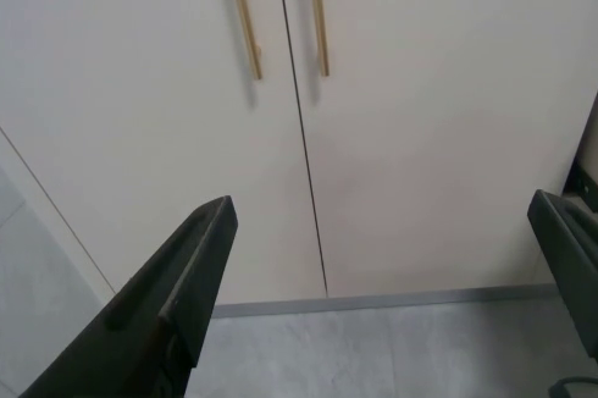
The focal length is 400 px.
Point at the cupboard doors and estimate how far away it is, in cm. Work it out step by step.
Location: (430, 134)
Edge pixels: (306, 147), (576, 147)
Span in the image = 576 - 306 = 270 px
Real span ≈ 39.1 cm
Distance from the camera = focal length × real span / span in the image = 400 × 39.1 / 270 = 57.9 cm
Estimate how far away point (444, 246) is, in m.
0.69
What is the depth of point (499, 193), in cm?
62.5
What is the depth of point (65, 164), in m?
0.54
